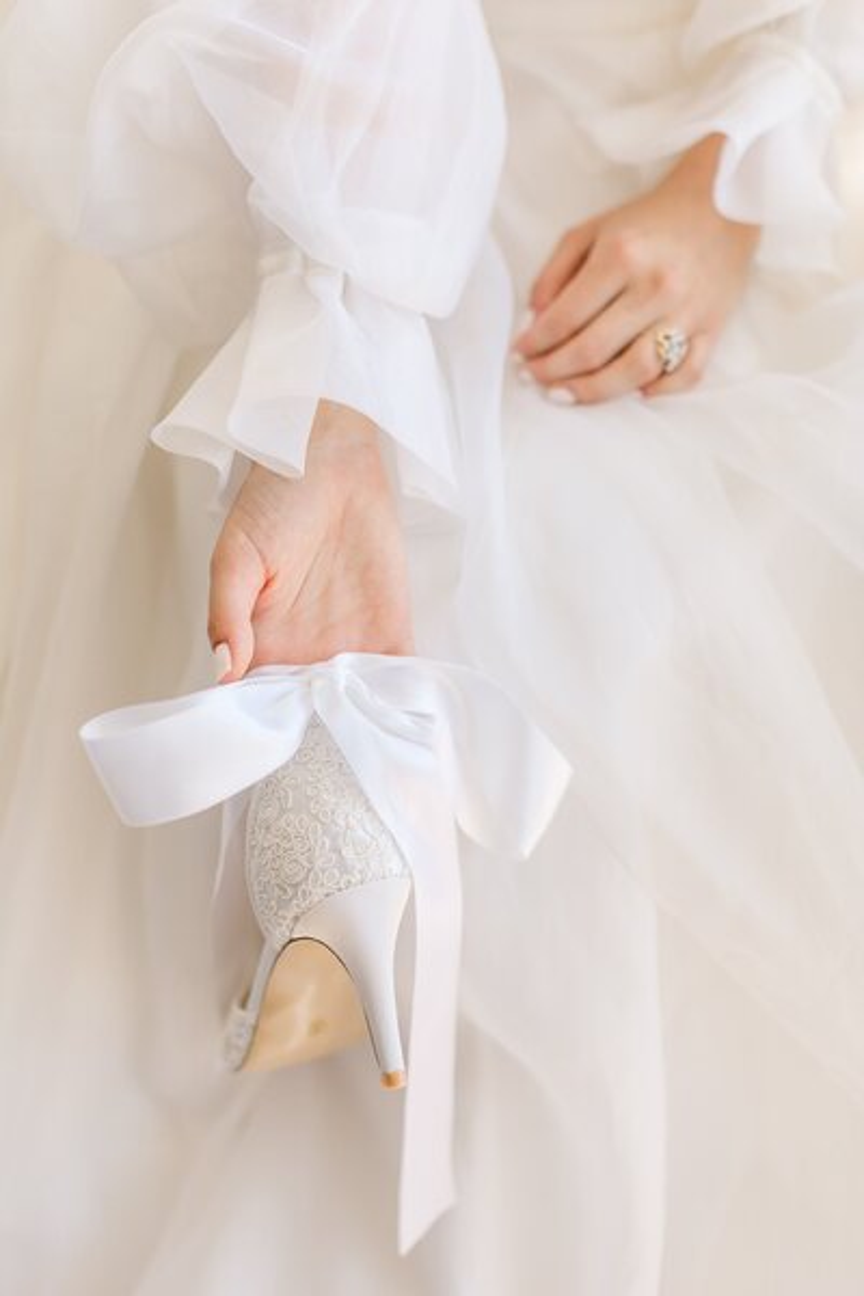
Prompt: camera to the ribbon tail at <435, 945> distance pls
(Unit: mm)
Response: 1062mm

